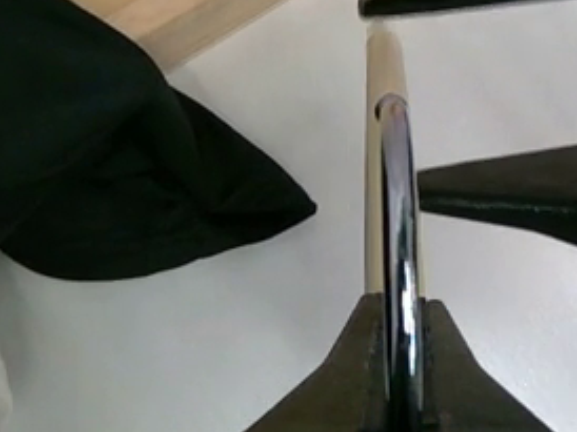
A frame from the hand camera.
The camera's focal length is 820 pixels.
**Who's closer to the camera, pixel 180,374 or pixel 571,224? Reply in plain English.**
Going with pixel 571,224.

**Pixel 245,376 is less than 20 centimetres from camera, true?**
no

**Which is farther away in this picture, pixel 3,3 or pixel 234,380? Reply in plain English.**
Pixel 234,380 is more distant.

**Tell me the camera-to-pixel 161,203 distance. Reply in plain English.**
The depth is 39.4 centimetres.

